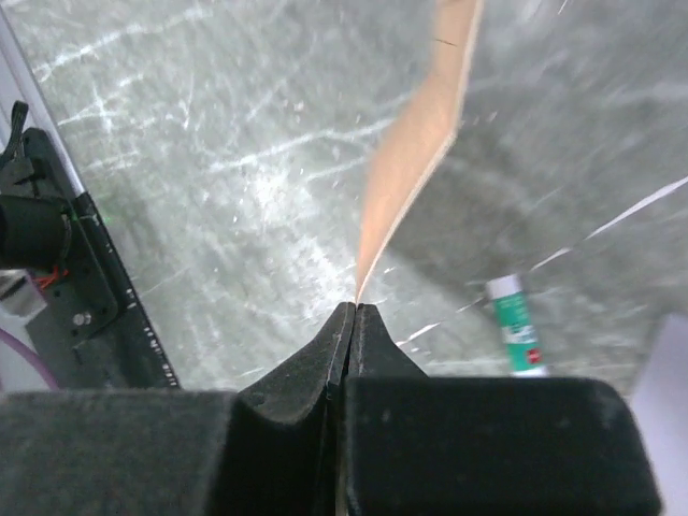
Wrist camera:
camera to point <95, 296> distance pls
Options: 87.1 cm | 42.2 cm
42.2 cm
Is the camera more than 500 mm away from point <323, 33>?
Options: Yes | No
No
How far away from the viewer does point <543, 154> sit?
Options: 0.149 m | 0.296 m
0.296 m
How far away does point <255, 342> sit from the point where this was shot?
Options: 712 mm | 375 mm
375 mm
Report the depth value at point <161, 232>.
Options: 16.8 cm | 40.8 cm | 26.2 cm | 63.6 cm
40.8 cm
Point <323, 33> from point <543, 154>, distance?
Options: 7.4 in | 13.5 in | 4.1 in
7.4 in
